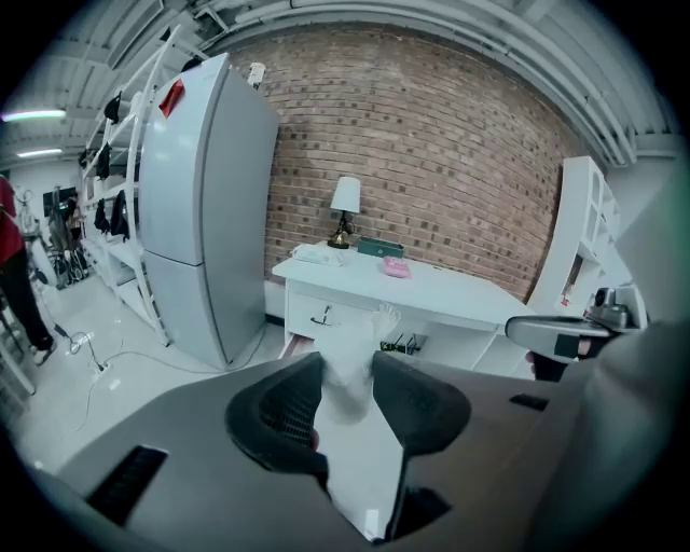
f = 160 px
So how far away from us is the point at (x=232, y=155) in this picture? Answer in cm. 53.9 centimeters
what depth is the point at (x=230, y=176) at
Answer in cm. 57.6 centimeters
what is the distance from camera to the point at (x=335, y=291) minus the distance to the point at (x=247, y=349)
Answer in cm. -43.7 centimeters
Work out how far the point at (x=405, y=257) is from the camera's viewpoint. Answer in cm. 104.0 centimeters
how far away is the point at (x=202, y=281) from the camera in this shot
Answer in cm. 57.6 centimeters
